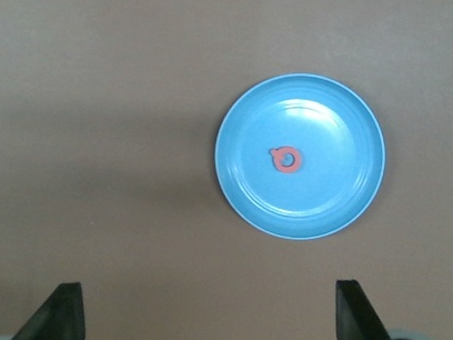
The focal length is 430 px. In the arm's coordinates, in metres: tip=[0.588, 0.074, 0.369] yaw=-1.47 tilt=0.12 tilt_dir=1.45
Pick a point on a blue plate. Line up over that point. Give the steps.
Blue plate: at (299, 156)
Where the gripper would land: (261, 152)
Error right in the image ≈ 0.046 m
Error up in the image ≈ -0.005 m
Image right, in the arm's axes = (cos(yaw), sin(yaw)) = (cos(-1.47), sin(-1.47)) = (0.101, -0.995)
Image up, in the arm's axes = (-sin(yaw), cos(yaw)) = (0.995, 0.101)
Move = error right · image right + error up · image up = 0.046 · (0.101, -0.995) + (-0.005) · (0.995, 0.101) = (0.000, -0.046) m
New position = tip + move = (0.588, 0.074) + (0.000, -0.046) = (0.588, 0.028) m
Length of the move = √(0.000² + (-0.046)²) = 0.046 m
Lined up before the move (within 0.02 m)? 0.046 ≥ 0.02, so no
